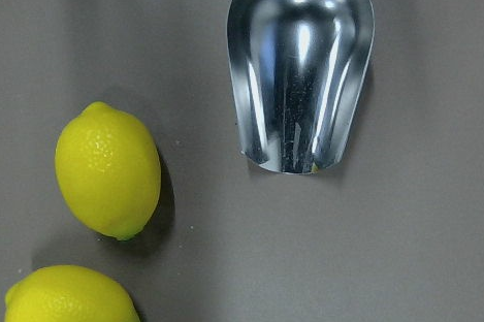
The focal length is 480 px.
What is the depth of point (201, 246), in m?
0.360
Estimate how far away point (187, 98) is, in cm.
35.9
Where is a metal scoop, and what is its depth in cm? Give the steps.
Location: (300, 13)
Edges: (228, 42), (372, 42)
Apparent size = 372 - 228 = 144 px
Actual size ≈ 9.7 cm
Depth = focal length * actual size / apparent size = 480 * 9.7 / 144 = 32.3 cm
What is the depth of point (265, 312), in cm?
35.9
